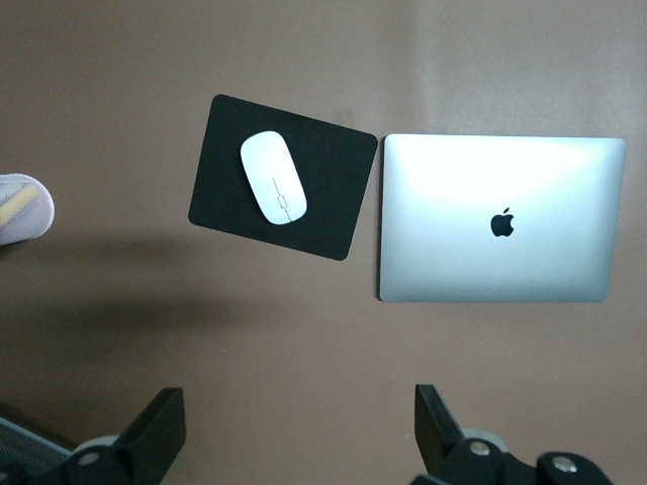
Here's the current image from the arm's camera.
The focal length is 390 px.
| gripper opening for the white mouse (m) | 0.056 |
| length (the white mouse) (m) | 0.111 |
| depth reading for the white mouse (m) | 0.463 |
